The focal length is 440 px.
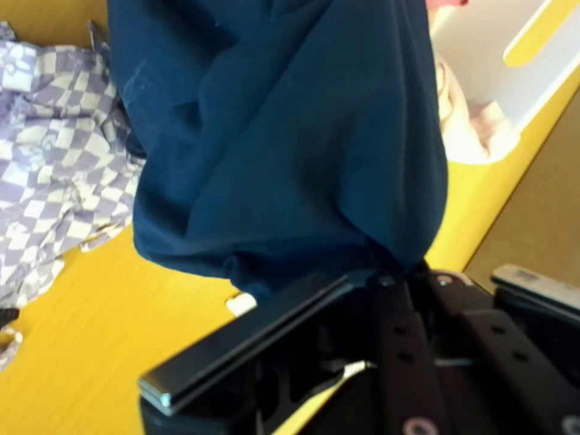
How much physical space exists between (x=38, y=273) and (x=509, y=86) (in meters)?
0.428

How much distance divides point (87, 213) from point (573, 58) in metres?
0.417

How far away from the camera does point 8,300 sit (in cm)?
36.4

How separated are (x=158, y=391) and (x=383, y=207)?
8.3 centimetres

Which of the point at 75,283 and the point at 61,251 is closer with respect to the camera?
the point at 61,251

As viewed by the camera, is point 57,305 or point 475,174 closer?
point 57,305

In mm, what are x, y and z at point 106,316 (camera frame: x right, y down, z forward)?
(-190, 103, 473)

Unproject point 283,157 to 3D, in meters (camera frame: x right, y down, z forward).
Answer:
(-0.002, -0.019, 0.140)

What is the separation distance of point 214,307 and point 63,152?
0.272 m

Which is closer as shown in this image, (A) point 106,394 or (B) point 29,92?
(B) point 29,92

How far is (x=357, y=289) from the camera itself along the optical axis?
0.125 metres

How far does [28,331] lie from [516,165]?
2.152 feet

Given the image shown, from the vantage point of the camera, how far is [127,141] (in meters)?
0.356

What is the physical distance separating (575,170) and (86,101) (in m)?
0.621

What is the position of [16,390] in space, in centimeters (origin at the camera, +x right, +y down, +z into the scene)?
(-27.8, 17.7, 47.0)

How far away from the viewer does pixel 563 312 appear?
0.107 meters

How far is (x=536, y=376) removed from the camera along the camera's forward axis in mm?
79

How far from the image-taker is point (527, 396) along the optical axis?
7.4 cm

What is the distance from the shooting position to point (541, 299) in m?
0.112

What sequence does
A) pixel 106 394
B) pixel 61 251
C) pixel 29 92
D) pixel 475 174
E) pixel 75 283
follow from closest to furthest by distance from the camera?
pixel 29 92, pixel 61 251, pixel 75 283, pixel 106 394, pixel 475 174

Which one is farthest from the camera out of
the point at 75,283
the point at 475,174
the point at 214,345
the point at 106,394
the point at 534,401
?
the point at 475,174

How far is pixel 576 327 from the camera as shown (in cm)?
10.6

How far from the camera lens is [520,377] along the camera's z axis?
7.9 cm
